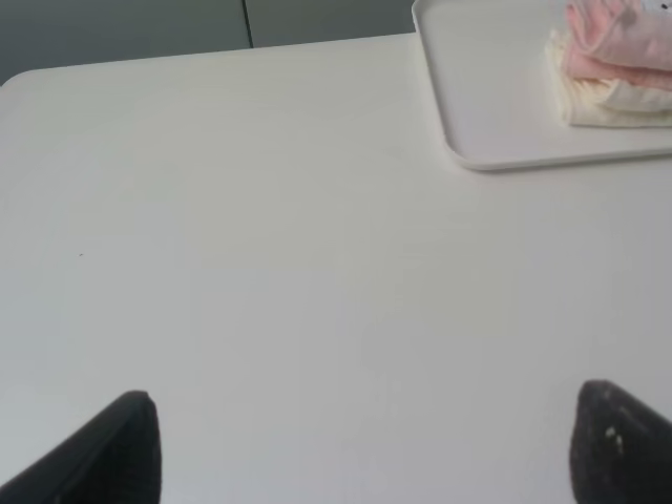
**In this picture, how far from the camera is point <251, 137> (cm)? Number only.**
56.6

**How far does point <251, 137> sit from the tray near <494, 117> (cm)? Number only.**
21.6

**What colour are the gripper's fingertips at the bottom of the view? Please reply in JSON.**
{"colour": "black"}

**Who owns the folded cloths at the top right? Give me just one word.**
Unknown

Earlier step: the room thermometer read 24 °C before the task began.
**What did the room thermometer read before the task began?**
24 °C

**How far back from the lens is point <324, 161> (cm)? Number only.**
54.3

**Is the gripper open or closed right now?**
The gripper is open.

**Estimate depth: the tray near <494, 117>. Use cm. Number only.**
57.0

